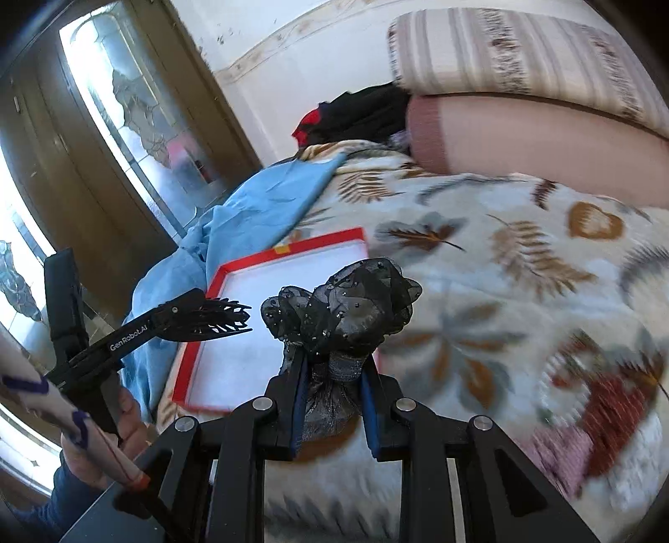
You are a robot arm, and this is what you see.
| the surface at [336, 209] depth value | 497 mm. |
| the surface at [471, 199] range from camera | 379 mm. |
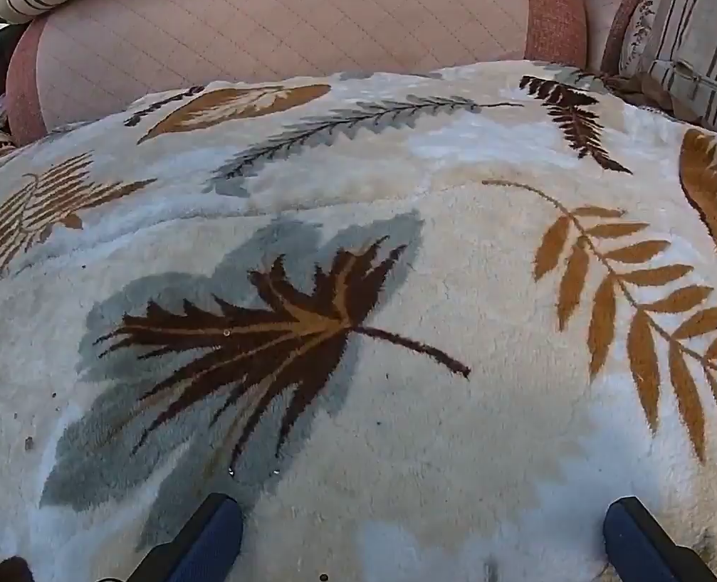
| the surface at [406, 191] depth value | 209 mm. |
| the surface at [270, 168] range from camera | 239 mm. |
